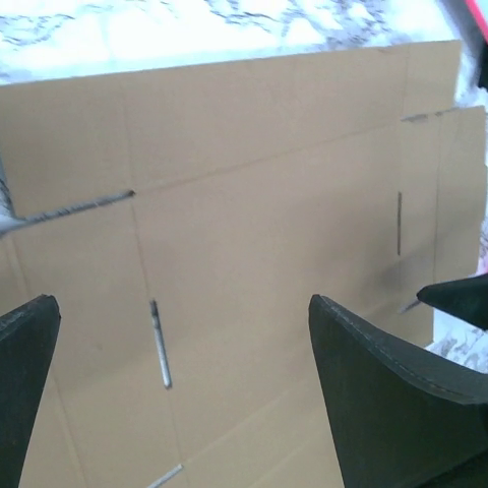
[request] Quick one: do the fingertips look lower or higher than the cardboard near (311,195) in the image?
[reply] lower
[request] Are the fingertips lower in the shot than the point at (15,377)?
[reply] no
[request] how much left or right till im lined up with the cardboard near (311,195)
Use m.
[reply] right: 0.087 metres
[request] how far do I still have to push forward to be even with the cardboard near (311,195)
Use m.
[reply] about 0.153 metres
